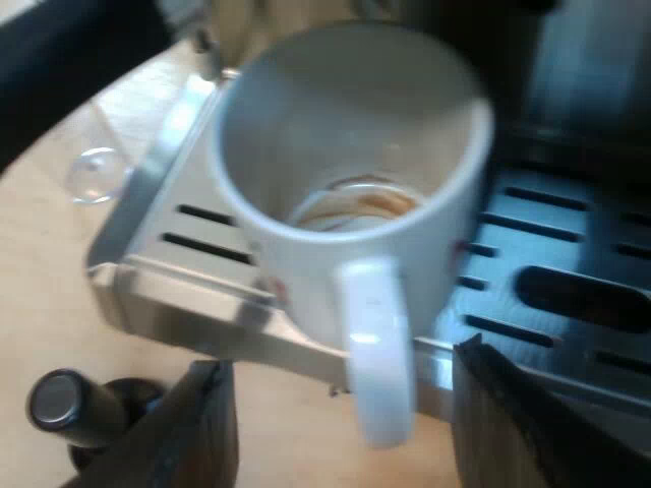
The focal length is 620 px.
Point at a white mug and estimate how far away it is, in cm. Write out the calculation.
Pixel: (353, 132)
Edges: (220, 187), (457, 257)
Apparent size = sqrt((457 - 220)**2 + (257 - 187)**2) = 247 px
True size ~ 8.0 cm
Distance = focal length * true size / apparent size = 620 * 8.0 / 247 = 20.1 cm
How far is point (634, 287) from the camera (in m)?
0.246
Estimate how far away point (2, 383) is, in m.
0.320
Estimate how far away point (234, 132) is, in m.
0.194
